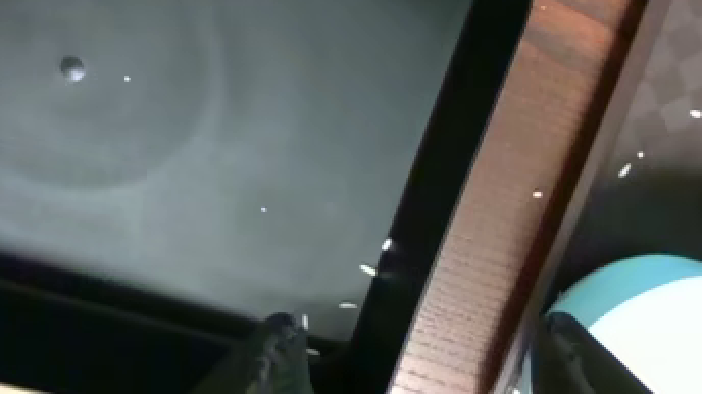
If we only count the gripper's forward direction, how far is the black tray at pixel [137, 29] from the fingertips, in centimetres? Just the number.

14.7

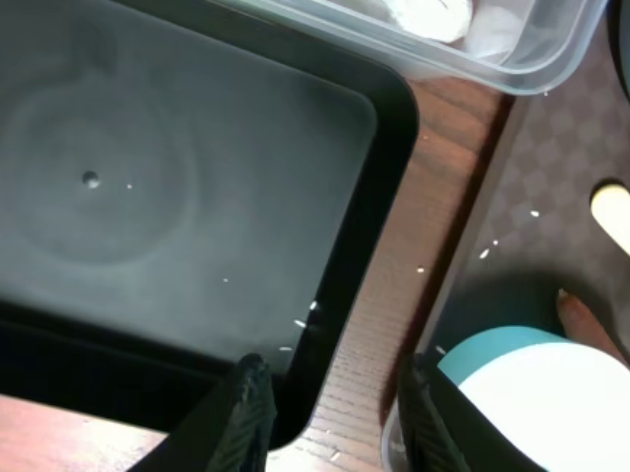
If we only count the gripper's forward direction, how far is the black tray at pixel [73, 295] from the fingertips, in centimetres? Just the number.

12.4

